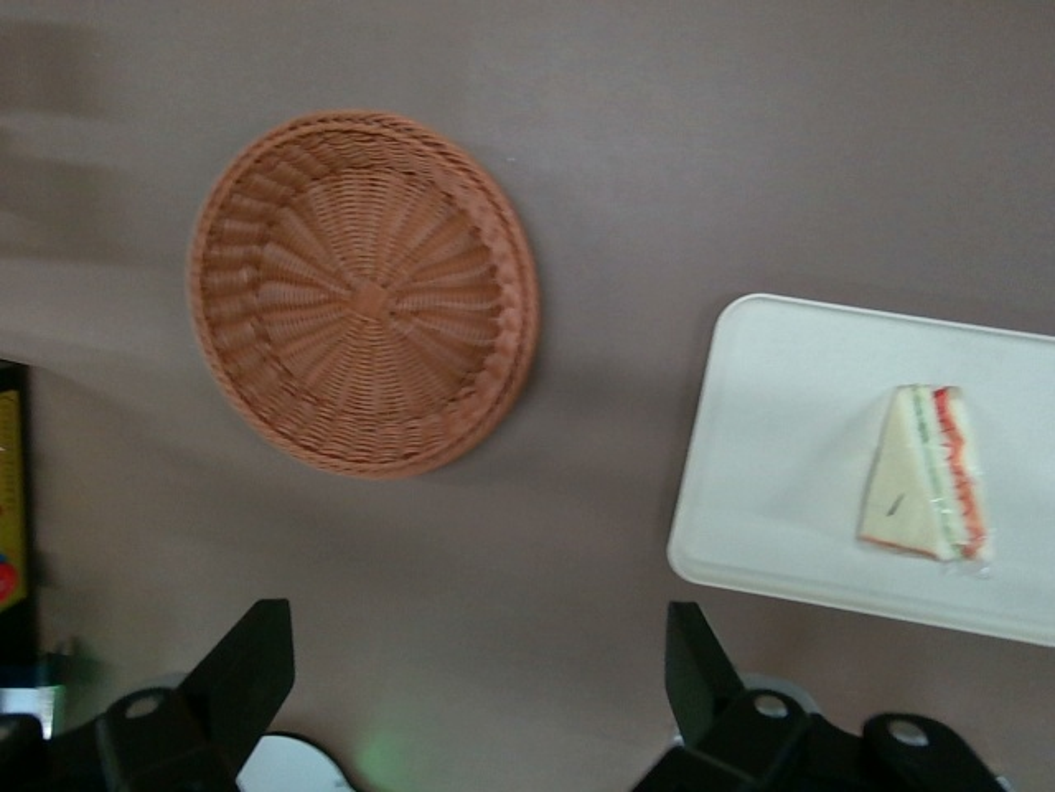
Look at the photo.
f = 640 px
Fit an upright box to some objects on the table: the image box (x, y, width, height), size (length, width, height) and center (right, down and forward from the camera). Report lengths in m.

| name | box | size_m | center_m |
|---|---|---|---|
| round wicker basket | [190, 112, 349, 366] | [0.284, 0.281, 0.060] | [-0.133, -0.078, 0.540] |

